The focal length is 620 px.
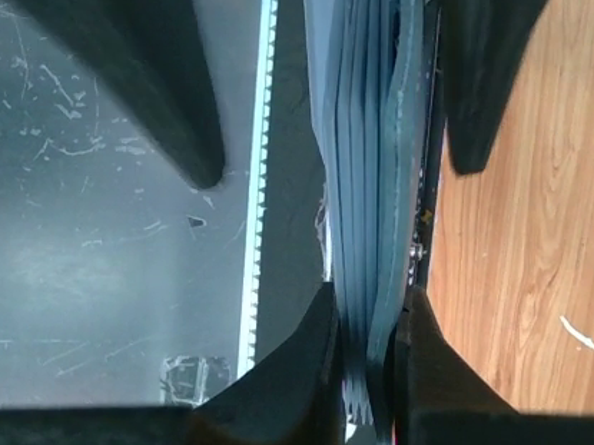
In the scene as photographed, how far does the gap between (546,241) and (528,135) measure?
7.5 cm

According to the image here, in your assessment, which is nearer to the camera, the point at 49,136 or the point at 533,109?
the point at 533,109

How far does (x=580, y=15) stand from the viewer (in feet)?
1.280

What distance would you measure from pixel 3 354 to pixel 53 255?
0.324ft

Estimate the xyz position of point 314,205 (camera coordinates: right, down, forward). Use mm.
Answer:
(15, -13, 459)

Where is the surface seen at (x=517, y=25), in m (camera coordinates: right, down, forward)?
(0.030, -0.027, 0.080)

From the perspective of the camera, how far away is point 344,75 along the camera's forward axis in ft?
0.306

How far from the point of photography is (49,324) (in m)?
0.542

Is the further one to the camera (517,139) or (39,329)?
(39,329)

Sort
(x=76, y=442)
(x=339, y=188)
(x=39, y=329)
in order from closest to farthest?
(x=76, y=442)
(x=339, y=188)
(x=39, y=329)

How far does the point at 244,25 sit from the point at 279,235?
0.157 metres

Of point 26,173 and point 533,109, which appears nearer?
point 533,109

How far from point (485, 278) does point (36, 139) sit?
1.211 ft

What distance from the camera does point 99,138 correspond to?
0.511 meters

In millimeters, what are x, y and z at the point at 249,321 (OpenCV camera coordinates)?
(-34, 75, 485)

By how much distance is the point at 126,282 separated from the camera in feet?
1.690

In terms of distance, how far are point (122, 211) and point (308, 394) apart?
0.451m

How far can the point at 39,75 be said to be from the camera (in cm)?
52.3

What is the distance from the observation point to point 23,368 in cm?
55.4

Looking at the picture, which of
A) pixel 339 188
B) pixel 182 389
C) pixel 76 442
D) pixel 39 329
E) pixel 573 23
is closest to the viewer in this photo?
pixel 76 442

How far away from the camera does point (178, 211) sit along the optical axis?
495 millimetres

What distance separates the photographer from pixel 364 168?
93mm
